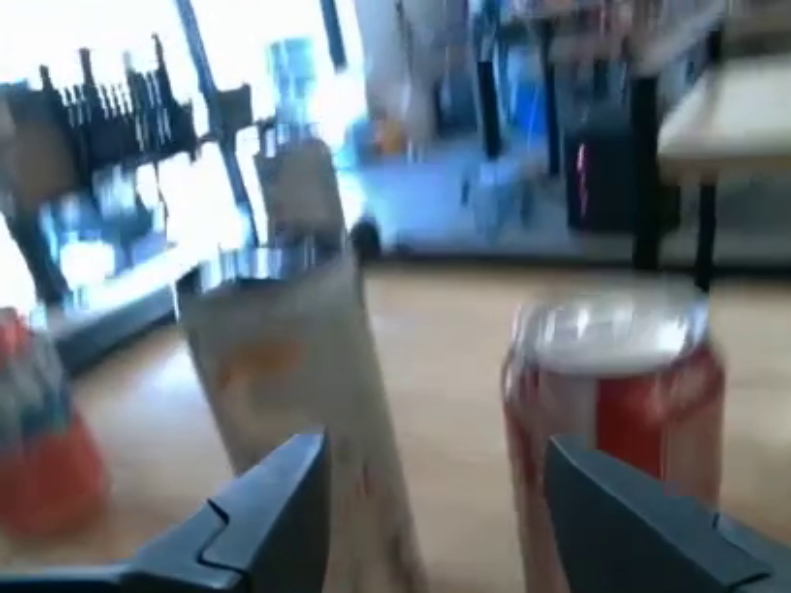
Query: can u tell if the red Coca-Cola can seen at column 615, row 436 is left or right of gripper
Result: right
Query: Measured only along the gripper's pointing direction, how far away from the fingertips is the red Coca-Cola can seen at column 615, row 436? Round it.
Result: roughly 5 cm
